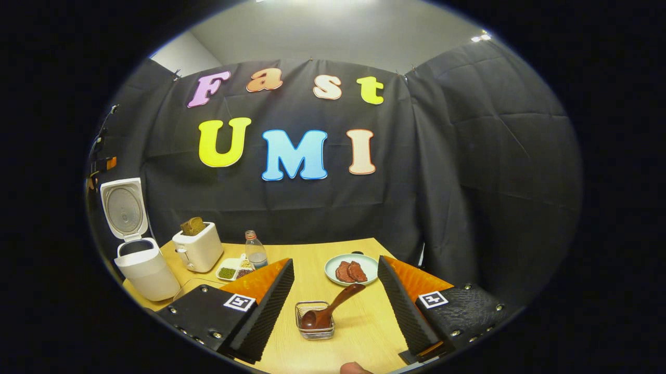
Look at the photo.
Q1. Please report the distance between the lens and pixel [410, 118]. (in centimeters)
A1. 98.7 centimeters

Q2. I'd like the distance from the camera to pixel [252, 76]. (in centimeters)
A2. 73.8 centimeters

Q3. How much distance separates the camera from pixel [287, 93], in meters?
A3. 0.823 meters

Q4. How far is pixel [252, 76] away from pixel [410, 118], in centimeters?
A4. 112.5 centimeters

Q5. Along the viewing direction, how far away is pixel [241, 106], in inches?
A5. 29.8 inches

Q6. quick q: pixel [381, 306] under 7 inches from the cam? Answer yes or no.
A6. No

